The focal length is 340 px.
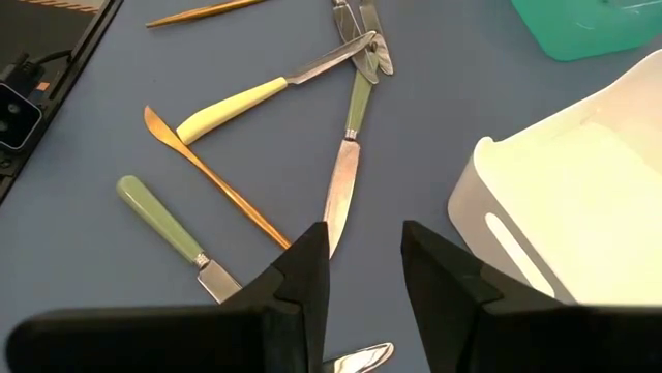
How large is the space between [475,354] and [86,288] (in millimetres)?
294

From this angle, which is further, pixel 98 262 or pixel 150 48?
pixel 150 48

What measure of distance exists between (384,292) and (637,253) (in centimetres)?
20.1

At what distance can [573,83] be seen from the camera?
331mm

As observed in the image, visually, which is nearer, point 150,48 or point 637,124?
point 637,124

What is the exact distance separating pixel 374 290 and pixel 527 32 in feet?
1.05

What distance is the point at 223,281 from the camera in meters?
0.26

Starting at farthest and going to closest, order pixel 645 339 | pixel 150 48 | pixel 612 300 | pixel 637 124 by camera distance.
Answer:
pixel 150 48, pixel 637 124, pixel 612 300, pixel 645 339

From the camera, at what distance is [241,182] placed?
29.0cm

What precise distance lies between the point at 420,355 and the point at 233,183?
199 mm

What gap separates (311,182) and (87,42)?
0.29 metres

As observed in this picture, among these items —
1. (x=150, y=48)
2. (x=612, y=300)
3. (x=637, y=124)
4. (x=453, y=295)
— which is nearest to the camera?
(x=453, y=295)

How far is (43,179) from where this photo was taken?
0.961ft

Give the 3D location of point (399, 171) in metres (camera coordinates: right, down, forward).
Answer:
(0.061, -0.013, 0.293)

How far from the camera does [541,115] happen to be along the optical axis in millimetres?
316

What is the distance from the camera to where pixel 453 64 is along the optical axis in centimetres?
34.2

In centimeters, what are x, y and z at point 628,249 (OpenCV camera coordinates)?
(23.3, 4.9, 25.9)

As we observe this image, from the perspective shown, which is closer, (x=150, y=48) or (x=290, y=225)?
(x=290, y=225)

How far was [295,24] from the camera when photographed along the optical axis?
0.37m

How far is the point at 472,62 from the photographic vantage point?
1.125ft

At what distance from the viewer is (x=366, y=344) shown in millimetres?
237

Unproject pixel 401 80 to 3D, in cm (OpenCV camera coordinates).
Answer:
(7.1, -10.6, 33.4)

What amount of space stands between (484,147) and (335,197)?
0.397 ft
